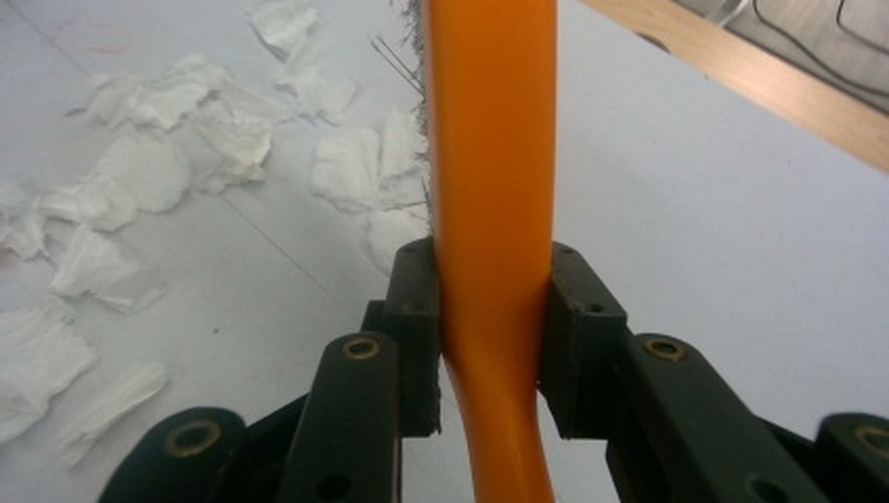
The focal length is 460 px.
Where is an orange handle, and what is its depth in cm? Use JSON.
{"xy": [489, 36], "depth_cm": 7.6}
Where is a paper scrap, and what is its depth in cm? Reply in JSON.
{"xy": [139, 382], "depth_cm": 19.2}
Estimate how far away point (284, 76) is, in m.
0.284
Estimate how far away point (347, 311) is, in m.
0.219
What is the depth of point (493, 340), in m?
0.089
